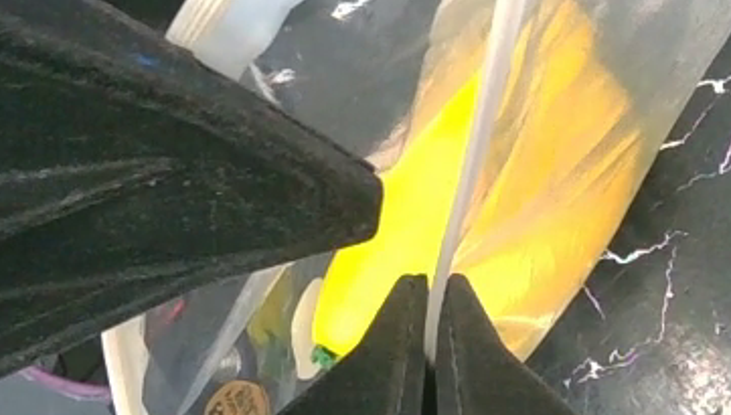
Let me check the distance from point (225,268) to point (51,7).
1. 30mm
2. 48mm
2
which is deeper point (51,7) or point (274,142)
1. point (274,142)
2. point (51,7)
1
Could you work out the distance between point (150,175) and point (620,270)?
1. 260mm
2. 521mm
1
